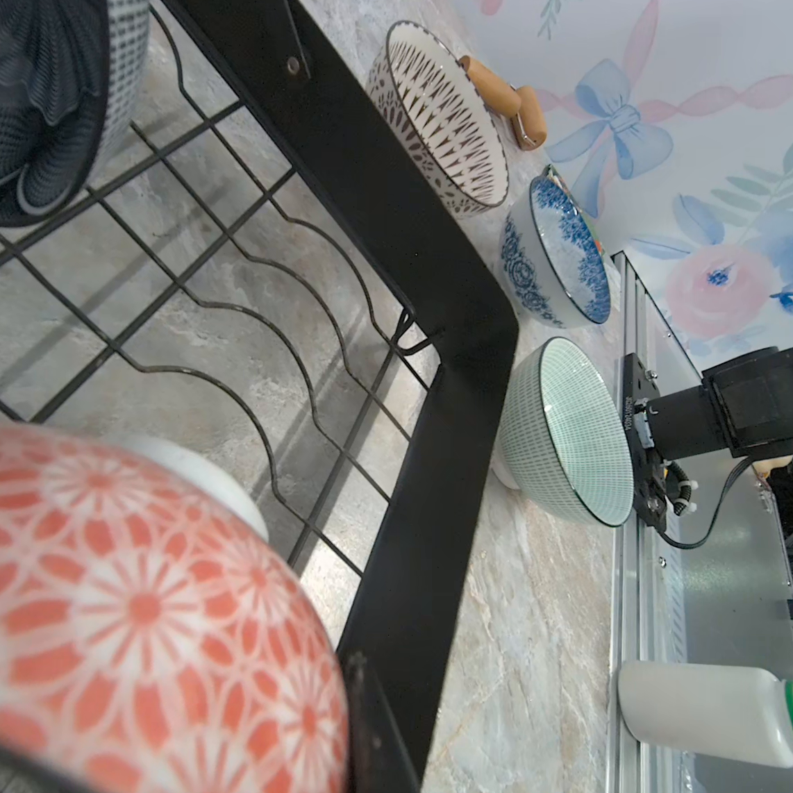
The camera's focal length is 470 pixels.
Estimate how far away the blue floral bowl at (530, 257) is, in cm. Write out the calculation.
Actual size ≈ 10.0 cm
Edges: (519, 198), (584, 325)
Size in the image = √((584 − 519)² + (325 − 198)²) = 143 px
Distance = focal length × actual size / size in the image = 470 × 10.0 / 143 = 32.9 cm
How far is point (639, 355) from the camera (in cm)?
58.7
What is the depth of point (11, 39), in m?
0.136
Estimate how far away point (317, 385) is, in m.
0.224
